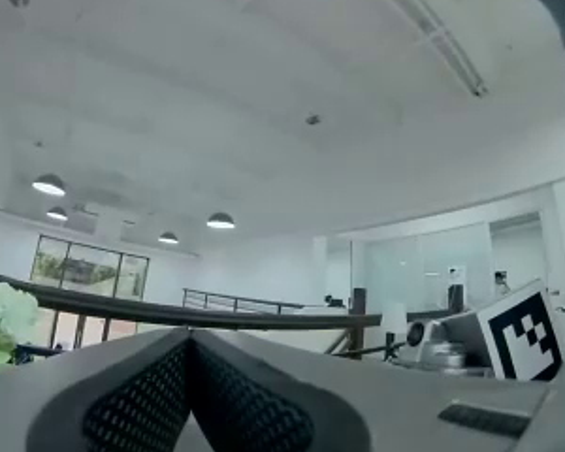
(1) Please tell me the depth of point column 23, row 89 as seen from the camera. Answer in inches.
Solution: 107.9 in
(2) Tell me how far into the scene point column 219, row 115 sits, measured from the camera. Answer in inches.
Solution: 155.2 in
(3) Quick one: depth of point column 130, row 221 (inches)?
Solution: 252.8 in
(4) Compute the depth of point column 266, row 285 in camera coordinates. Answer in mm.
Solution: 6242 mm
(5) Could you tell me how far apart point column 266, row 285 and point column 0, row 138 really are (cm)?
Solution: 625.6 cm
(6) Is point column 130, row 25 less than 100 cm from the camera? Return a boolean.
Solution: False
